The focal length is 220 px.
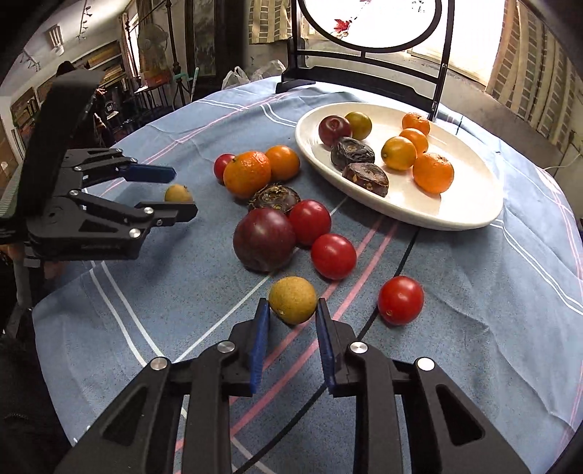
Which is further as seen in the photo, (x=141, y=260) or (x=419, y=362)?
(x=141, y=260)

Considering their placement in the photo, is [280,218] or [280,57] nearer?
[280,218]

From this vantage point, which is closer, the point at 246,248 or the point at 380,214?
the point at 246,248

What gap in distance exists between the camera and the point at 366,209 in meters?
0.189

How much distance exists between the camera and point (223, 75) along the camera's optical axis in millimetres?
1165

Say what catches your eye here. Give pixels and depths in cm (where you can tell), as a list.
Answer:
- small yellow fruit (292,300): 11.0 cm
- thin black cable (410,245)

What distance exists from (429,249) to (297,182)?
0.135 metres

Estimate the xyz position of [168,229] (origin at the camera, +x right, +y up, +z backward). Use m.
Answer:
(-0.110, 0.017, -0.175)

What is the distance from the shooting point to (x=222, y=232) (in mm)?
173

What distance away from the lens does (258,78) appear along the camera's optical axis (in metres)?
0.897

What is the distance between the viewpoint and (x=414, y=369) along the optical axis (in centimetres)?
6.2

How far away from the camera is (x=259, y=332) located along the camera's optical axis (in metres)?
0.090

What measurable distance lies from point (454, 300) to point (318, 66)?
21.08 inches

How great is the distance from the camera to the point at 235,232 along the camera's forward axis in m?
0.141

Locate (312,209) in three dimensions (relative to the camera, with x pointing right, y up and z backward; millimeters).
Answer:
(13, 27, -151)

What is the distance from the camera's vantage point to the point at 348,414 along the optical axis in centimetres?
9.5

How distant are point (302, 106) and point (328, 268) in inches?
13.31

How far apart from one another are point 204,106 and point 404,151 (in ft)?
1.292
